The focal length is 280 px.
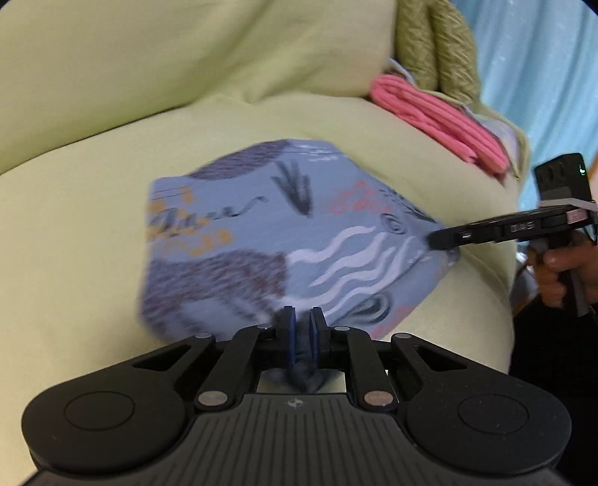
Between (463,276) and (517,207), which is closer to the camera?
(463,276)

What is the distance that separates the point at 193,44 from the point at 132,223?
1.027ft

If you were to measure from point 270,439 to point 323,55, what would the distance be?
0.636m

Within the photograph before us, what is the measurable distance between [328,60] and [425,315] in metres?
0.555

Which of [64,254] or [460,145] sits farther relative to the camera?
[460,145]

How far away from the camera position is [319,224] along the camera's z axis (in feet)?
0.718

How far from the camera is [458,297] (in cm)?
24.6

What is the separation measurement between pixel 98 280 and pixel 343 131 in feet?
1.473

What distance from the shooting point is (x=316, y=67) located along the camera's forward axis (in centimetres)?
50.3

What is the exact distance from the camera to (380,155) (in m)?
0.440

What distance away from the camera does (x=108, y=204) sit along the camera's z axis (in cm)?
22.6

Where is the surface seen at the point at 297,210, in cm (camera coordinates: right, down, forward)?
(-0.1, -3.4, 22.1)

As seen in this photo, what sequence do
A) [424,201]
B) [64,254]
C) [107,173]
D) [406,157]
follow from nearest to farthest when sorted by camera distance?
1. [64,254]
2. [107,173]
3. [424,201]
4. [406,157]

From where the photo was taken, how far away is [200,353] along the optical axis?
0.082 m

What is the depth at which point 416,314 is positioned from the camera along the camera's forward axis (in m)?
0.217

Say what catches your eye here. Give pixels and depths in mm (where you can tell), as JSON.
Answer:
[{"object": "light blue curtain", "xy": [542, 67]}, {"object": "olive knitted cushion", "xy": [429, 48], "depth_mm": 566}, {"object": "blue-grey patterned garment", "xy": [269, 239], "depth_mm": 197}, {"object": "folded pink garment", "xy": [437, 119], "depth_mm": 593}, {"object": "light green sofa seat", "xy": [93, 224], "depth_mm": 206}]

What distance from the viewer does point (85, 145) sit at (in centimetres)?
28.8

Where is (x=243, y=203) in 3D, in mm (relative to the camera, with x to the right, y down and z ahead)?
(-42, -38, 210)
